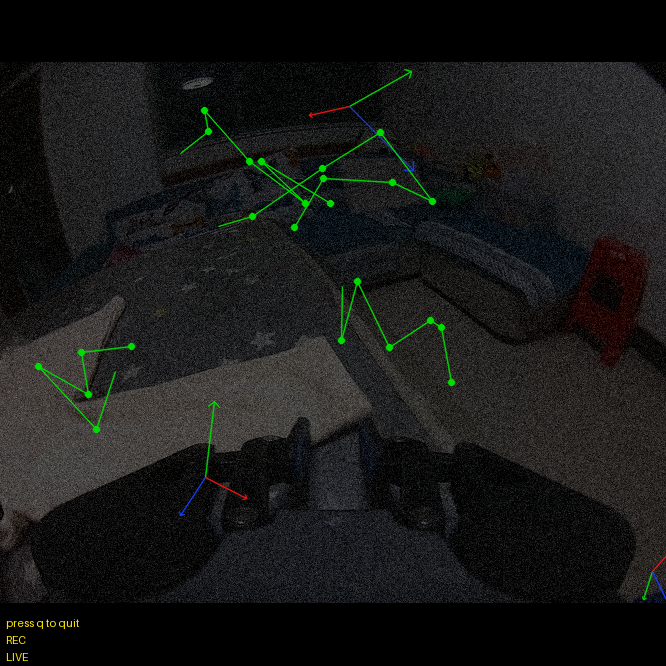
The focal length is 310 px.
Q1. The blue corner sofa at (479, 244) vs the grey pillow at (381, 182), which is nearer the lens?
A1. blue corner sofa

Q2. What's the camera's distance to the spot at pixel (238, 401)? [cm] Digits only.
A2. 17

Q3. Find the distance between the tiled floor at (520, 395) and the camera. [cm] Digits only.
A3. 99

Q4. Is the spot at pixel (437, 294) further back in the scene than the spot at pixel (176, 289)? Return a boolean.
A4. True

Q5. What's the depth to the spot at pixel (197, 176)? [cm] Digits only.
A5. 172

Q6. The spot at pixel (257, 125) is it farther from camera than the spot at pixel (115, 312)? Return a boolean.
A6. True

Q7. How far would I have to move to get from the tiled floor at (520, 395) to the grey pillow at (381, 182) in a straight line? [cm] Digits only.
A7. 157

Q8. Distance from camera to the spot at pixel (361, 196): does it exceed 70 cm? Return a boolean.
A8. True

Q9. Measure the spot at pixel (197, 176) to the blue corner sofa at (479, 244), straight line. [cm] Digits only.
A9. 181

